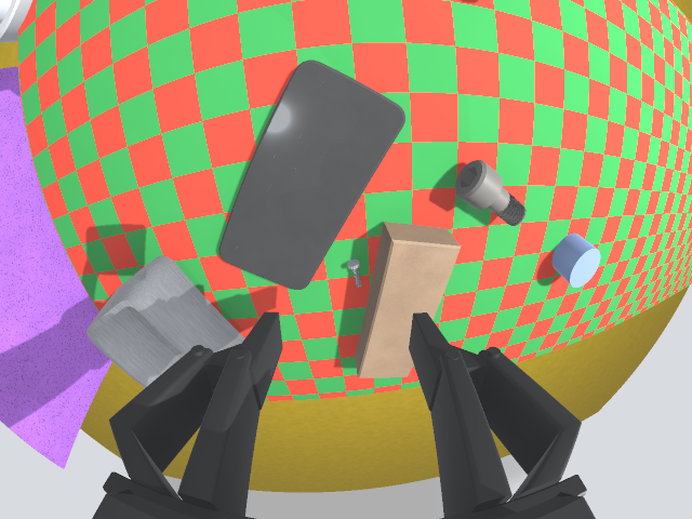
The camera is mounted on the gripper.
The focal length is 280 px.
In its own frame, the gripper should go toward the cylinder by 22 centimeters to the right and 0 centimeters up.
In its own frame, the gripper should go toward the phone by 2 centimeters to the left and 7 centimeters up.
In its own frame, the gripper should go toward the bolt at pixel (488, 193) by 9 centimeters to the right and 6 centimeters up.
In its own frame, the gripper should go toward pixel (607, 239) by 31 centimeters to the right and 2 centimeters up.
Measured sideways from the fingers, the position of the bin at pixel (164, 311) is 14 centimeters to the left.
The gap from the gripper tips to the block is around 9 centimeters.
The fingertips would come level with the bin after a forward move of 6 centimeters.
